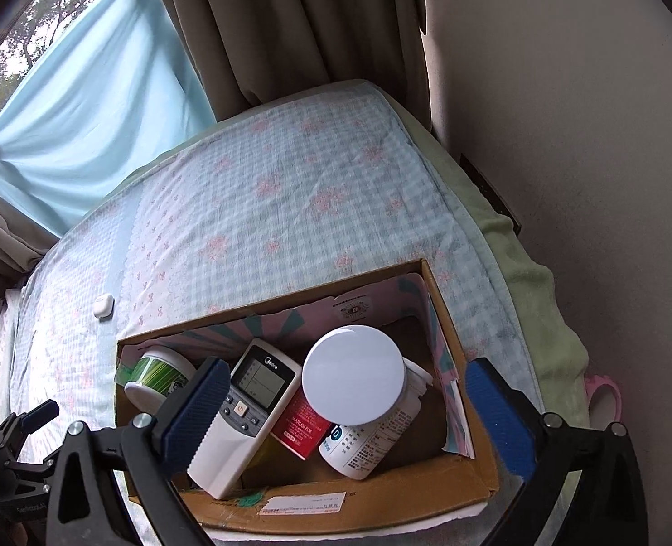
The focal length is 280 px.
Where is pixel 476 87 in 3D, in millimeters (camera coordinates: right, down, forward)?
(283, -384, 420)

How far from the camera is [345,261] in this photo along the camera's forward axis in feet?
1.036

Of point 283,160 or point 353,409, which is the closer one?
point 353,409

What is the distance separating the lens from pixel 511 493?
15.6 centimetres

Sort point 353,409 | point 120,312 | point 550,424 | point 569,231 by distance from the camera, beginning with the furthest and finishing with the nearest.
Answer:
point 120,312 > point 569,231 > point 353,409 > point 550,424

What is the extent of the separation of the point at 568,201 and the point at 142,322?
698 millimetres

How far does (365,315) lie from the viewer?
0.234 meters

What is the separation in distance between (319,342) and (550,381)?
238 mm

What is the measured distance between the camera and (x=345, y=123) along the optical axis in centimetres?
44.9

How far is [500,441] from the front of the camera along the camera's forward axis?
0.218ft

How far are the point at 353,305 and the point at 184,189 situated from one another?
1.506ft

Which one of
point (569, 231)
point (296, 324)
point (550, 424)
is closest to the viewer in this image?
point (550, 424)

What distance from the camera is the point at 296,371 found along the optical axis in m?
0.217

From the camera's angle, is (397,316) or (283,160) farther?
(283,160)

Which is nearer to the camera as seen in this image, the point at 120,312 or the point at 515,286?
the point at 515,286

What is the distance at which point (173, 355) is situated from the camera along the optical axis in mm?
234

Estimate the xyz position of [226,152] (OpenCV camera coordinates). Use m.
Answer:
(-0.227, -0.250, 0.502)

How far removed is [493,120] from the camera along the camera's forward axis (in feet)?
1.391

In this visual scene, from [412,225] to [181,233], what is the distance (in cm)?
36.7

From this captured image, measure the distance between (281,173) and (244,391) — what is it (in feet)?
1.079

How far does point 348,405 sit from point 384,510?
80mm

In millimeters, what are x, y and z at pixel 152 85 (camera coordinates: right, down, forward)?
(-595, -606, 590)

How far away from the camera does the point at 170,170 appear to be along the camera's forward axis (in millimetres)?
526
